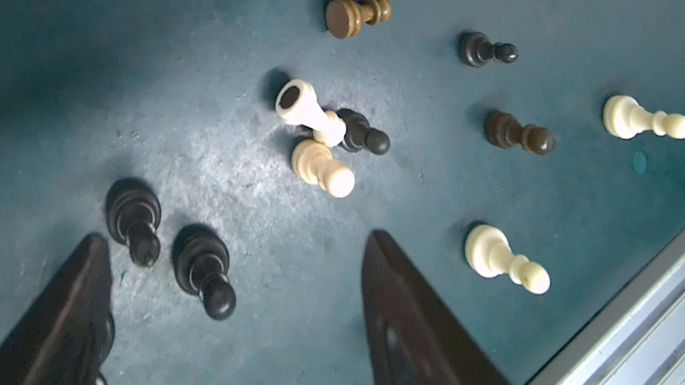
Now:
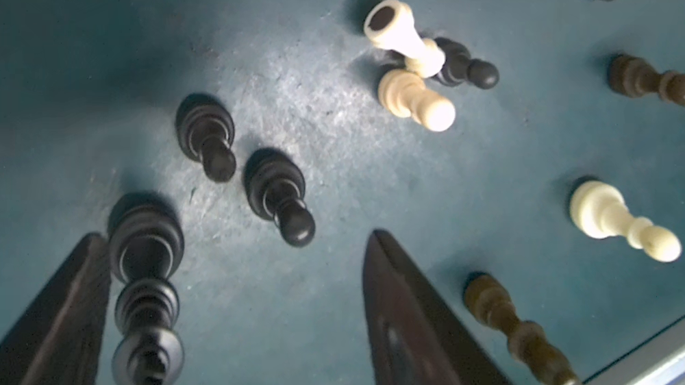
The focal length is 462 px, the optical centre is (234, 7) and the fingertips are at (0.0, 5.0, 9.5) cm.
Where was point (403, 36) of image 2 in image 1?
[308, 112]
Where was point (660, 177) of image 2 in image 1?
[537, 216]
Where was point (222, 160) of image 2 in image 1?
[146, 244]
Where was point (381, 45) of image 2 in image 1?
[290, 121]
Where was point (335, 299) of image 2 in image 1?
[264, 366]
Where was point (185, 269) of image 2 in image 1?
[117, 354]
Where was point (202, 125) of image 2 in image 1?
[130, 210]
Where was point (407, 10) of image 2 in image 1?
[310, 89]
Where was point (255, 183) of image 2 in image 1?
[182, 260]
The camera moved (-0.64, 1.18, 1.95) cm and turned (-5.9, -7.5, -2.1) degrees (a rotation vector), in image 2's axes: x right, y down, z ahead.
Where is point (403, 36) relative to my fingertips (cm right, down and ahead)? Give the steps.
Match in image 1: (308, 112)
Lens distortion: small
With the camera's turn undone = (308, 112) rotated by (5.9, 7.5, 2.1) degrees = (367, 69)
Parallax in x = 367 - 403 = -36 px
Pixels from centre = 367 - 234 = 133 px
Depth = (focal length * move right - pixels from centre * move ahead) / parallax = (462 * (-0.64) - 133 * 1.95) / (-36) = (-295.68 - 259.35) / (-36) = -555.03 / (-36) = 15.4 cm
Right of the camera = (x - centre x) * depth / focal length = (403 - 234) * 15.4 / 462 = 5.6 cm
Down from the camera = (y - centre y) * depth / focal length = (36 - 7) * 15.4 / 462 = 1.0 cm
From the fingertips = (right, down, depth) - fingertips = (5.6, 1.0, 15.4) - (0.0, 5.0, 9.5) = (5.6, -4.0, 5.9) cm
Is that point where the fingertips would close? no
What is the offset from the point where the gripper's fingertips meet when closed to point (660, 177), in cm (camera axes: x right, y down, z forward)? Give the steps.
Match in image 1: (537, 216)
Lens distortion: small
With the camera's turn undone = (537, 216) rotated by (5.9, 7.5, 2.1) degrees = (608, 191)
Parallax in x = 608 - 660 = -52 px
Pixels from centre = 608 - 234 = 374 px
Depth = (focal length * move right - pixels from centre * move ahead) / parallax = (462 * (-0.64) - 374 * 1.95) / (-52) = (-295.68 - 729.3) / (-52) = -1024.98 / (-52) = 19.7 cm
Right of the camera ≈ 18.3 cm
Down from the camera ≈ 6.8 cm
From the fingertips = (right, down, depth) - fingertips = (18.3, 6.8, 19.7) - (0.0, 5.0, 9.5) = (18.3, 1.8, 10.2) cm
Is that point where the fingertips would close? no
